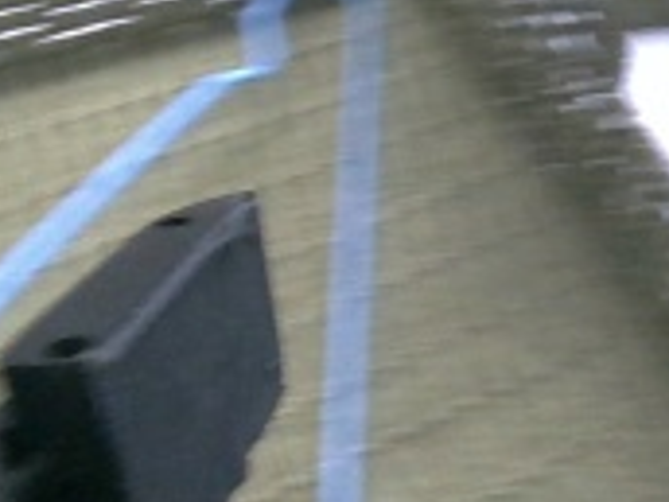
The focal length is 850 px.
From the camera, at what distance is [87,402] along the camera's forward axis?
7.8cm

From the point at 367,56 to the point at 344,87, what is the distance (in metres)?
0.018

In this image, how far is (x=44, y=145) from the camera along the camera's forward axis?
30.0 cm

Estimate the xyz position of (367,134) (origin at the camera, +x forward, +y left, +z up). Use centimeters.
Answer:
(30.2, -1.3, 4.0)

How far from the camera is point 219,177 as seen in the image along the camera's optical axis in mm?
293

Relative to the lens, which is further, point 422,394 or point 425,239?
point 425,239

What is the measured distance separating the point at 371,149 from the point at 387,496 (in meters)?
0.123

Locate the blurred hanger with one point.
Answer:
(348, 348)

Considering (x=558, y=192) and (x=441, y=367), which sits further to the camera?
(x=558, y=192)

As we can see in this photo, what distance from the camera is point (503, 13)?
28.8 centimetres

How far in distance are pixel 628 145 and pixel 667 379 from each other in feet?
0.237

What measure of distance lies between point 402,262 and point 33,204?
0.373 feet

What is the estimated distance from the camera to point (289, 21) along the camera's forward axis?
33.2 centimetres

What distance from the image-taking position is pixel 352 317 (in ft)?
0.858

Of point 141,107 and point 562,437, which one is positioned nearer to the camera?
point 562,437

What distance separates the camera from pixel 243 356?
0.102 metres

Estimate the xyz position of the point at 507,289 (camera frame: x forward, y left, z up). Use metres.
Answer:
(0.266, -0.055, -0.012)

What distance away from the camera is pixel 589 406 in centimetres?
24.1
